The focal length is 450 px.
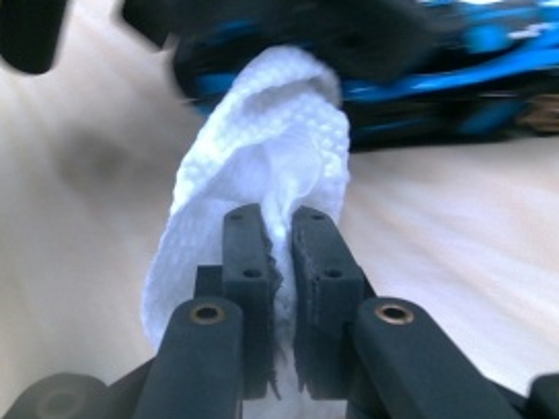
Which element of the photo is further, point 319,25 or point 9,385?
point 9,385

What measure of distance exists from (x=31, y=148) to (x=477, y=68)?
0.185 meters

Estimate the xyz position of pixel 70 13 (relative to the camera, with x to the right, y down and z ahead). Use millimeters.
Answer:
(-128, -121, 263)

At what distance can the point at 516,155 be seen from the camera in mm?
144

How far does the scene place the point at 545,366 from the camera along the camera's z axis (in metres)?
0.111

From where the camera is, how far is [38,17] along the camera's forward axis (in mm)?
144

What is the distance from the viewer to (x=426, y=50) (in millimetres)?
118

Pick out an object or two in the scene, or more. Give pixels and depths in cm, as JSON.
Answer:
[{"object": "crumpled white wet wipe", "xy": [262, 173], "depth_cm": 9.6}]

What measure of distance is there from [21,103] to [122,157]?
0.285ft

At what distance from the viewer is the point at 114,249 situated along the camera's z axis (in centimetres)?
15.6

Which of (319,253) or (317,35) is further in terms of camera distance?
(317,35)

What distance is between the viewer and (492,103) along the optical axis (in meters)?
0.136

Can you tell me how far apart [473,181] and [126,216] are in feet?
0.389

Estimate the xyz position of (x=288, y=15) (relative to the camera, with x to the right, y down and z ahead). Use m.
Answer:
(0.002, -0.046, 0.107)

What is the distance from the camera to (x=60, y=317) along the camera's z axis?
0.145m

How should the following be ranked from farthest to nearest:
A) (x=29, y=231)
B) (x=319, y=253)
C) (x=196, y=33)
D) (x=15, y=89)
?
(x=15, y=89) > (x=29, y=231) > (x=196, y=33) > (x=319, y=253)

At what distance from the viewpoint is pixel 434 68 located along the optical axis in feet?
0.453
